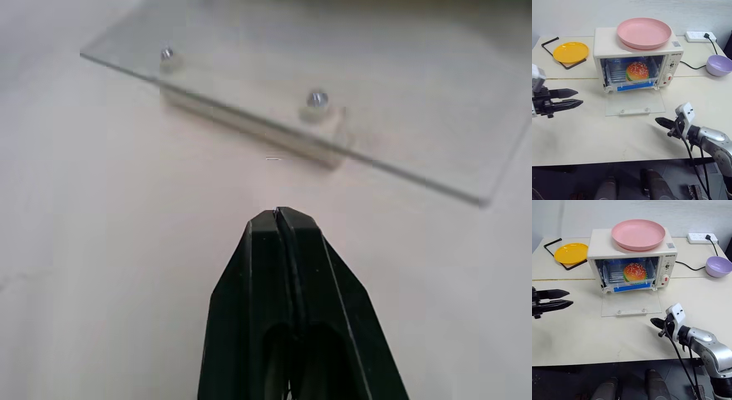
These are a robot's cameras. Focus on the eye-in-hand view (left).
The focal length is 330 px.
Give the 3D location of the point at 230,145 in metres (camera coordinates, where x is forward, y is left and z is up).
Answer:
(0.165, 0.015, 0.026)

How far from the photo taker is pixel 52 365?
13.0 centimetres

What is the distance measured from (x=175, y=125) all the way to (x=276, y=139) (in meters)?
0.063

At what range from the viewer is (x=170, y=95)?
0.199 metres

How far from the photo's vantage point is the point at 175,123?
0.614 feet

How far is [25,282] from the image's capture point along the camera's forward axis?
0.159 m

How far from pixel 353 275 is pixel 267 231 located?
0.021 m

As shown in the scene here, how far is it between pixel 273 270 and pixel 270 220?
1.8cm

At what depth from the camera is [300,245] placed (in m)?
0.070

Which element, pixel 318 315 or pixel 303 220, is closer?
pixel 318 315

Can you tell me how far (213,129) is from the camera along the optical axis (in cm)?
17.6

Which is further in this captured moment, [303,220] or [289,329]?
[303,220]

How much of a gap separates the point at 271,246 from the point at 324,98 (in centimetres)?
11.0

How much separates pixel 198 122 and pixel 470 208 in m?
0.135

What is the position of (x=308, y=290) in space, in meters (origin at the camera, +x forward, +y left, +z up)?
(0.061, -0.009, -0.017)

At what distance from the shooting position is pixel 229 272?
0.068 metres

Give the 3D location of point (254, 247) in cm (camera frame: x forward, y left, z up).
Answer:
(7.1, 0.1, -1.1)

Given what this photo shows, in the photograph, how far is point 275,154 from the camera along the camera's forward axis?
0.154m

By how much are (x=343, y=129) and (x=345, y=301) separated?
0.103 meters

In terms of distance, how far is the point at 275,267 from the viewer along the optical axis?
6.6cm
